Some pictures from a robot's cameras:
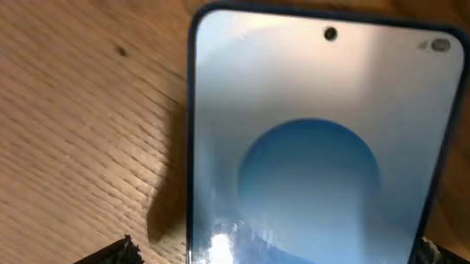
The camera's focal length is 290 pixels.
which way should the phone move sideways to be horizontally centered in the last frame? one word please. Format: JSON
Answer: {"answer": "left"}
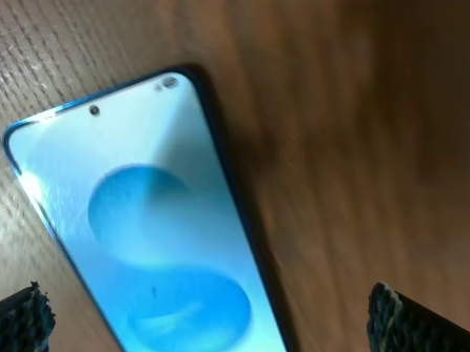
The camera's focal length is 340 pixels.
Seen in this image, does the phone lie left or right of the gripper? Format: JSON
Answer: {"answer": "left"}
